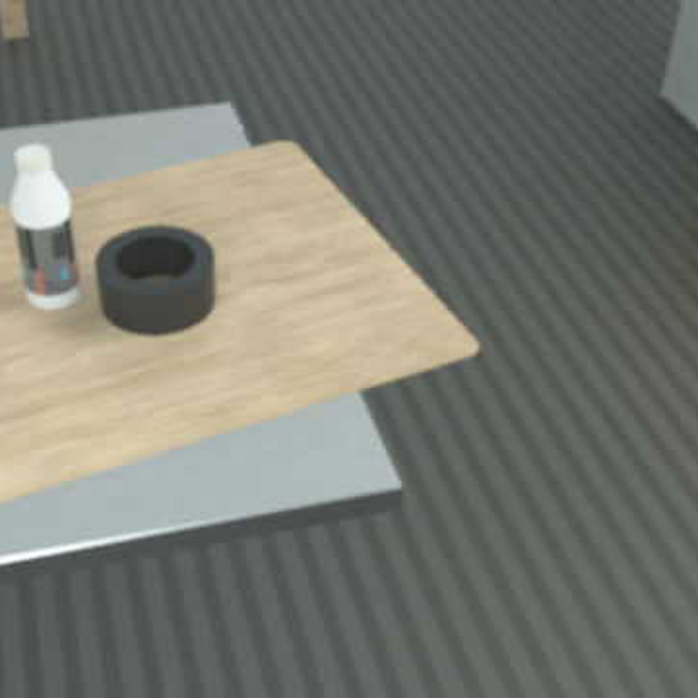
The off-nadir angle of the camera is 50°.
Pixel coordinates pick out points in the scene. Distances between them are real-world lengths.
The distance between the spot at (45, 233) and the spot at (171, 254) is 133 millimeters.
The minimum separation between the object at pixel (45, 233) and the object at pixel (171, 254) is 20 millimeters.
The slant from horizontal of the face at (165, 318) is 90°.
